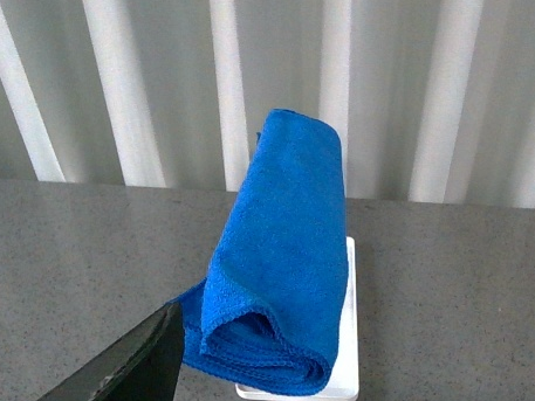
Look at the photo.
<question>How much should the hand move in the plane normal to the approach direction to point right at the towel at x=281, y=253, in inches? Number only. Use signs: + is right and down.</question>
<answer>(-1.6, 4.5)</answer>
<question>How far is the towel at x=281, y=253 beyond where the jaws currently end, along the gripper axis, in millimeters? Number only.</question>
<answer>201</answer>
